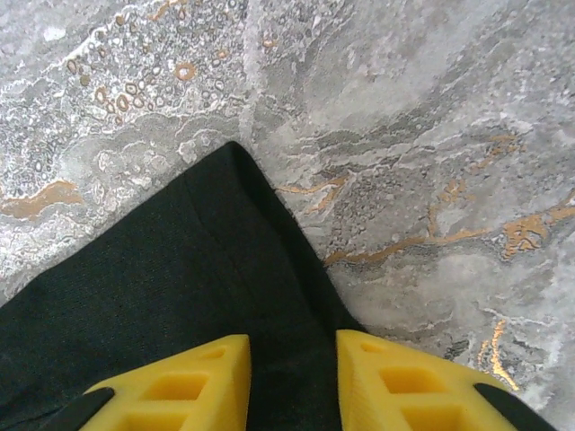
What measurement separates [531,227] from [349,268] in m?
0.04

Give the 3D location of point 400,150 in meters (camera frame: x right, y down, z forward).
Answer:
(0.027, -0.016, 0.084)

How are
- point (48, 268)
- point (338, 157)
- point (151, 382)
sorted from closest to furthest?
point (151, 382) < point (338, 157) < point (48, 268)

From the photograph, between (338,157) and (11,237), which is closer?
(338,157)

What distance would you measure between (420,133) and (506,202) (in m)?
0.03

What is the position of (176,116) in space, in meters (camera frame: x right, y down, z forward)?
(-0.030, -0.027, 0.095)

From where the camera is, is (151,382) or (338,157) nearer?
(151,382)

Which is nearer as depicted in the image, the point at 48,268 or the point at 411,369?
the point at 411,369

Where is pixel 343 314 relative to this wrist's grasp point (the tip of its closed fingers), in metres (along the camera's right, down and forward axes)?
(0.013, -0.009, -0.001)

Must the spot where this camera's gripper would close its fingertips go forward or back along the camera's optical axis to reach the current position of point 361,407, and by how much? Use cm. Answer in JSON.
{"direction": "back", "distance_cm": 2.9}

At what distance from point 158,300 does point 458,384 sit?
0.251 feet

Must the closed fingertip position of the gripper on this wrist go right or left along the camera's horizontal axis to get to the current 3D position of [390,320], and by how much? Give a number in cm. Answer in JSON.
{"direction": "right", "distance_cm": 2.5}

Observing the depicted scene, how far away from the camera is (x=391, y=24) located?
8.0 cm

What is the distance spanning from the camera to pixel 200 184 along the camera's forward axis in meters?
0.09

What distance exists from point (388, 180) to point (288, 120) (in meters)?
0.03

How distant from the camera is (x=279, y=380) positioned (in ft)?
0.31

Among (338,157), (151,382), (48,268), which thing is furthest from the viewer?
(48,268)

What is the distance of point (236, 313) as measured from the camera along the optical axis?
0.309ft

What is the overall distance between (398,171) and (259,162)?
35 mm

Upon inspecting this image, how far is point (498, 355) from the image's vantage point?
3.40 inches

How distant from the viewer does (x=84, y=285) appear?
10.4 cm

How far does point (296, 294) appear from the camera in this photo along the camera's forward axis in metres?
0.09

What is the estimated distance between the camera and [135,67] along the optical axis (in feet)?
0.31

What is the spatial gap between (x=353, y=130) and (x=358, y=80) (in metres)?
0.01

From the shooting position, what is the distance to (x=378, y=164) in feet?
0.28

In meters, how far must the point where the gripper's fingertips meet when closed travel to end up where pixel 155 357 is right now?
0.04

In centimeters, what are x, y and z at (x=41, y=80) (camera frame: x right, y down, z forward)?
(-7.3, -4.0, 10.2)
